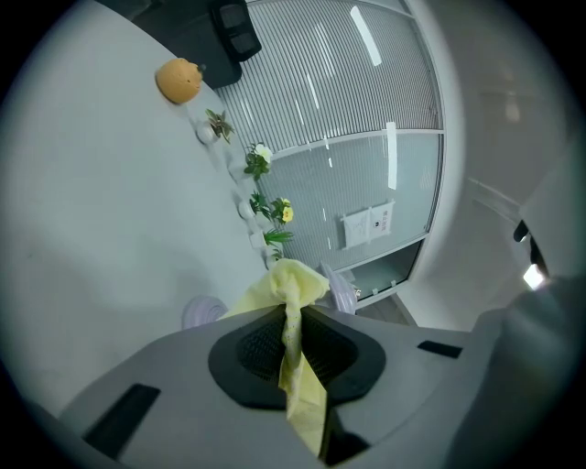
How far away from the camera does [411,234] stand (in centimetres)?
124.7

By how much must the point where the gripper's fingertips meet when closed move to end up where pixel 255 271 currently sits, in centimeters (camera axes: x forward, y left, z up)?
(27.3, 10.8, -4.6)

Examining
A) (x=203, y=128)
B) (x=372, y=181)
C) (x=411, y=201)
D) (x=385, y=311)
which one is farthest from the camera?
(x=385, y=311)

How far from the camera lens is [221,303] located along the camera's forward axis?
167 millimetres

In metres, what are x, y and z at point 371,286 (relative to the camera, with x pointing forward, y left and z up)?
(1.960, -1.284, -0.792)

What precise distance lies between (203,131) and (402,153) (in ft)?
4.057

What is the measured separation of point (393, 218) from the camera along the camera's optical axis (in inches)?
42.90

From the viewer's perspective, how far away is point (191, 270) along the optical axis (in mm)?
161

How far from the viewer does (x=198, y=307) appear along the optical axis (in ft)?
0.444

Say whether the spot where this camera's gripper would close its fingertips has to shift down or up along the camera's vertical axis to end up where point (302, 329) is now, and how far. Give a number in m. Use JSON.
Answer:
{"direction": "down", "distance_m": 0.019}

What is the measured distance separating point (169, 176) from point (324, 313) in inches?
10.14

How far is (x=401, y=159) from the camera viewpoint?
0.808m

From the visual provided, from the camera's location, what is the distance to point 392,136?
71.4 cm

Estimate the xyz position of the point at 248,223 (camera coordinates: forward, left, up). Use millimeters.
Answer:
(453, 143, 44)

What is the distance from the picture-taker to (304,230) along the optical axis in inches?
41.14

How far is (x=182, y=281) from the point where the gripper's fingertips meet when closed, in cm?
14.3

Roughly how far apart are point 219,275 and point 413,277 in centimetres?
269.4

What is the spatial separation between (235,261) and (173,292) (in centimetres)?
17.0

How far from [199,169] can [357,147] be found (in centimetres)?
91.8

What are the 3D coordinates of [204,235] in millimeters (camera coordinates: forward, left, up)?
(213, 147, 2)

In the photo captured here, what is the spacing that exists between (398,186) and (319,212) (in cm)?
72.1

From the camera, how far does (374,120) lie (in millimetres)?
654

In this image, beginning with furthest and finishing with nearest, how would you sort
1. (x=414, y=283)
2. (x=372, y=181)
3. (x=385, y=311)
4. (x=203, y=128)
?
(x=385, y=311), (x=414, y=283), (x=372, y=181), (x=203, y=128)

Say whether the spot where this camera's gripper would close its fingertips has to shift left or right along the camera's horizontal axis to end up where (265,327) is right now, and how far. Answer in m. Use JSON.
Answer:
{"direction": "left", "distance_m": 0.023}

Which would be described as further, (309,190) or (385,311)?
(385,311)

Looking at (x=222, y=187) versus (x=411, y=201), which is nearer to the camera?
(x=222, y=187)

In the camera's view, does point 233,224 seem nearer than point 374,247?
Yes
